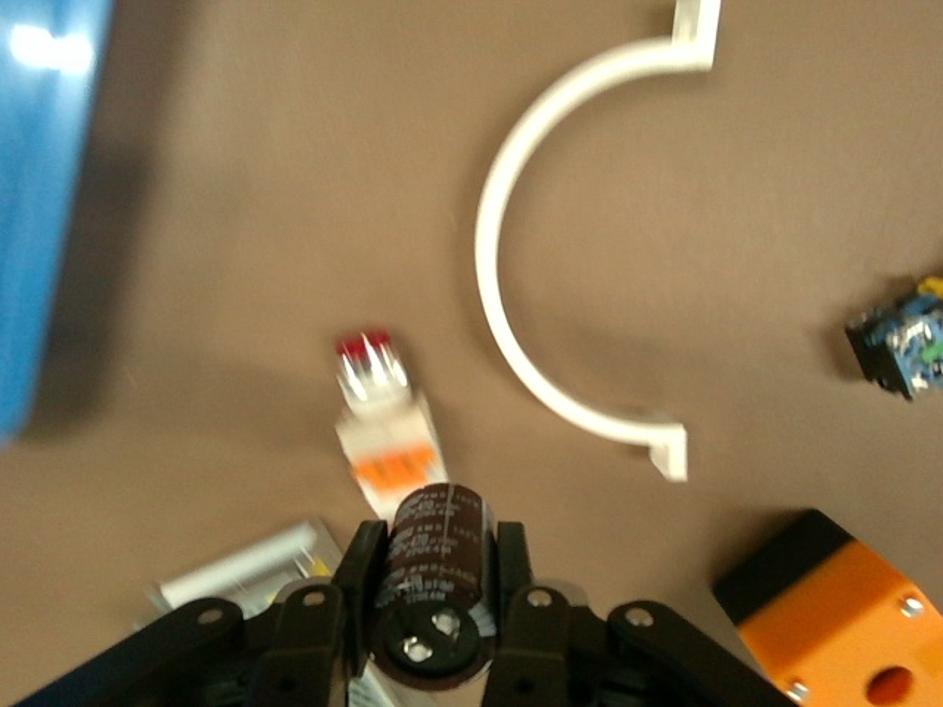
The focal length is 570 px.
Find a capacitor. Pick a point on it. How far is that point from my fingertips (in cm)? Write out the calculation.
Where the fingertips would meet: pixel (440, 575), depth ≈ 16.4 cm
Capacitor: pixel (433, 639), depth ≈ 12.1 cm
Forward = object depth − fingertip depth = 12.1 − 16.4 = -4.3 cm
Right of the fingertips ≈ 0.1 cm
Down from the fingertips ≈ -0.3 cm
Straight-line distance = √(forward² + right² + down²) = √((-4.3)² + 0.1² + (-0.3)²) = 4.3 cm
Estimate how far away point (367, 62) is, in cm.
22.7
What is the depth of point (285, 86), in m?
0.227
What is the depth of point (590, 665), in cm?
10.7
